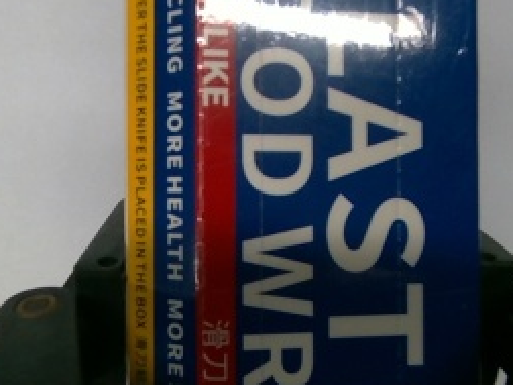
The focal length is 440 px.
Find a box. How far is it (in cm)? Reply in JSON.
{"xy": [318, 190], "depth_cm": 5.7}
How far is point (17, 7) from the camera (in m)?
0.157
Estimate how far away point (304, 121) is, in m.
0.057
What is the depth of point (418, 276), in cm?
5.7
